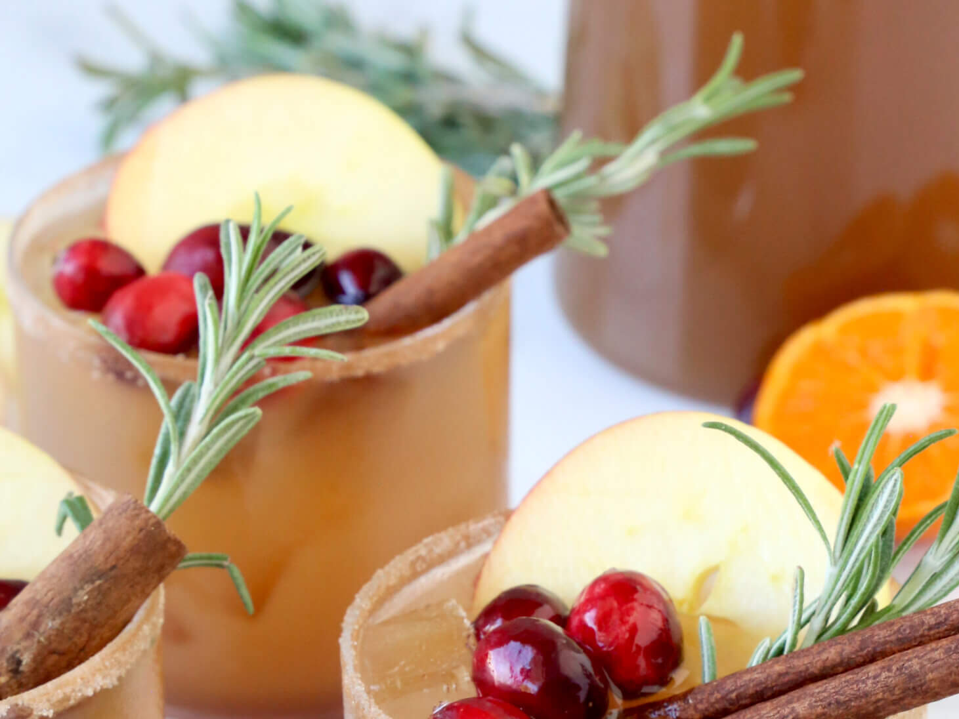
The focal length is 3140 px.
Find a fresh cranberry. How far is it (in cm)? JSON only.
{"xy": [211, 256], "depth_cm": 51.9}
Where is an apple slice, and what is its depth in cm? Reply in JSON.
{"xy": [669, 520], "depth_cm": 45.7}
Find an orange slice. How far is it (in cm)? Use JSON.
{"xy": [902, 372], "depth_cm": 61.8}
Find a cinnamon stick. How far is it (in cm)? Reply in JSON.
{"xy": [824, 662], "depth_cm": 42.8}
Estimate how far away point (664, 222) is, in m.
0.629
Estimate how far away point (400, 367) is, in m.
0.520
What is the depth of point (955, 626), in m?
0.424
